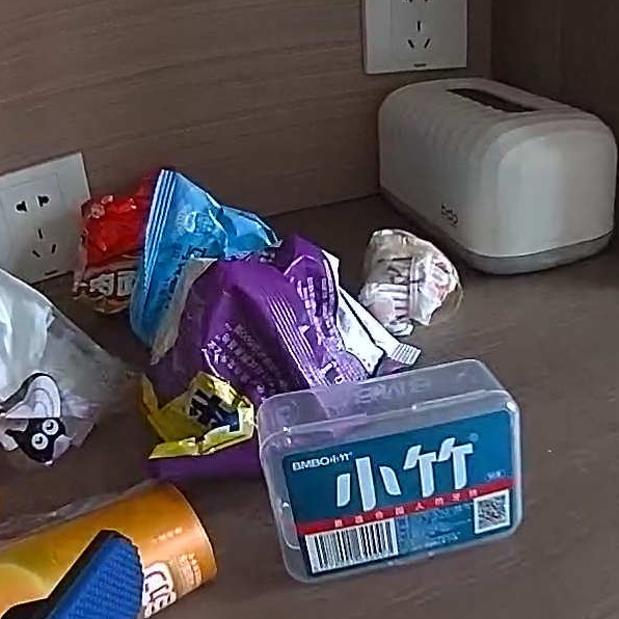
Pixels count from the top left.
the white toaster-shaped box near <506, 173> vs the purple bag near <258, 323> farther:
white toaster-shaped box
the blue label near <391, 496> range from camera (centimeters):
19.8
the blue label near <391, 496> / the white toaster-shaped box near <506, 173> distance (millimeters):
212
